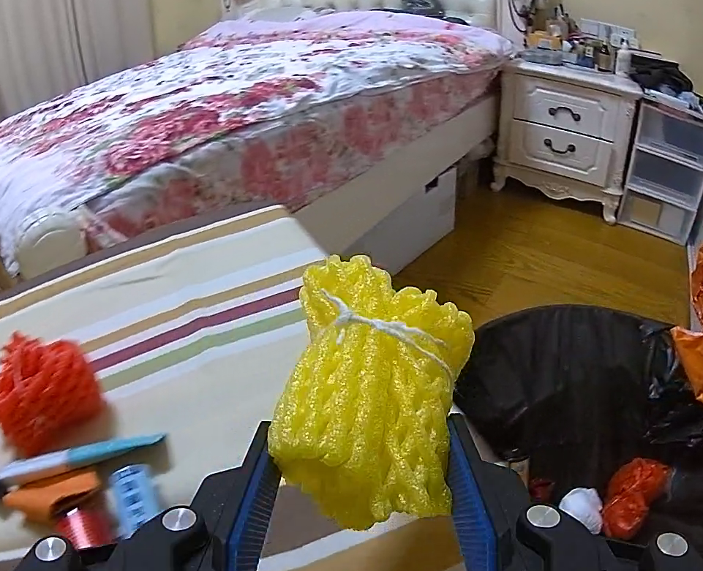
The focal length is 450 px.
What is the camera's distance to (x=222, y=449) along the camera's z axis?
0.19m

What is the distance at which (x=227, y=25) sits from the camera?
2.11m

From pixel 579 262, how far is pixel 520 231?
254 millimetres

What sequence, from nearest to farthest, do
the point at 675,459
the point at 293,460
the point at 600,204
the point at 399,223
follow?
the point at 293,460 < the point at 675,459 < the point at 399,223 < the point at 600,204

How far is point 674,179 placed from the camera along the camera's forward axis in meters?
1.36

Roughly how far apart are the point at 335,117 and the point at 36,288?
67.7cm

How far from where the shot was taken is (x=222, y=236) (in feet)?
1.13

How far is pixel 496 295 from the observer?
1263 millimetres

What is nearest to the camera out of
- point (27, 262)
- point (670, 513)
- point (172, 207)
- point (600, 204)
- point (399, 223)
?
point (670, 513)

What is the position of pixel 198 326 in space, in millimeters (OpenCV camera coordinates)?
(-92, 24, 259)

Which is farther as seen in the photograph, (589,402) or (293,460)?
(589,402)

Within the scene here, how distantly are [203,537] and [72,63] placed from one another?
3122mm

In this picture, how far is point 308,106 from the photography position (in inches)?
31.42

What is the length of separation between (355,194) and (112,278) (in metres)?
0.75

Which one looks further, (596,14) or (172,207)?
(596,14)

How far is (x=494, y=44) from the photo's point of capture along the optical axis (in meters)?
1.37

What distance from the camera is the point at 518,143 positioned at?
64.16 inches

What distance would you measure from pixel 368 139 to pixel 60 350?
34.71 inches

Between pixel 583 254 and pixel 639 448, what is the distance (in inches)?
49.53

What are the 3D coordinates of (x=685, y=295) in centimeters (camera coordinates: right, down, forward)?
(112.1, 0.7, 120.5)

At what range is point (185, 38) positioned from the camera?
9.164 ft

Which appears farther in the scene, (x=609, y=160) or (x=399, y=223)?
(x=609, y=160)

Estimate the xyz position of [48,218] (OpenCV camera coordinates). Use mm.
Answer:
(-341, -82, 420)
